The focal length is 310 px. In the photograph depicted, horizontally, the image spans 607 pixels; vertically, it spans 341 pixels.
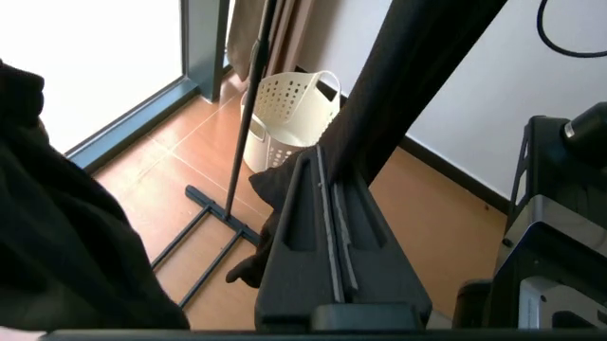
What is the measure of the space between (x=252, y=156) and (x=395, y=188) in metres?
0.735

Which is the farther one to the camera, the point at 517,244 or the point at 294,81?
the point at 294,81

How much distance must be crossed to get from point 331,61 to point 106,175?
1.130m

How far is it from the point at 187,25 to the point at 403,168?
1214mm

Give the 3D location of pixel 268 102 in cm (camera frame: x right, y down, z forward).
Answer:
(-14.1, -30.3, 136.5)

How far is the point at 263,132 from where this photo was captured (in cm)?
109.5

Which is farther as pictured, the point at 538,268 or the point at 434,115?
the point at 434,115

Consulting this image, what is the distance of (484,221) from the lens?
1585 millimetres

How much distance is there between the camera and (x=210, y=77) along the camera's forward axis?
1385 millimetres

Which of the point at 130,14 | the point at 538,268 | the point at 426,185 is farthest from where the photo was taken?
the point at 426,185

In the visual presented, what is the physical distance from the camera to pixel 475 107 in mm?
1353

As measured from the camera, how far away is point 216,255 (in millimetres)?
1115

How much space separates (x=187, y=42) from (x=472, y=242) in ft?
5.252

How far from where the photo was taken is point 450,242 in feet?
4.748

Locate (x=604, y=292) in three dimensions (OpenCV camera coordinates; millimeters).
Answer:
(400, 160, 404)

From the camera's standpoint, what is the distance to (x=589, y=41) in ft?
3.361

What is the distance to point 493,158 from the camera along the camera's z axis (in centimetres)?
147.4

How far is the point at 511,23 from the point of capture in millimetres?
1089

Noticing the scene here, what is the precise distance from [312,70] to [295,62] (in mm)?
164

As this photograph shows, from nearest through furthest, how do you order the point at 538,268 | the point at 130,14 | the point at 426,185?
the point at 538,268 < the point at 130,14 < the point at 426,185

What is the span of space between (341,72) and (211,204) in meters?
0.920

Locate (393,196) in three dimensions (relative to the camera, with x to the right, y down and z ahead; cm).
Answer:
(44.9, 12.3, 150.2)
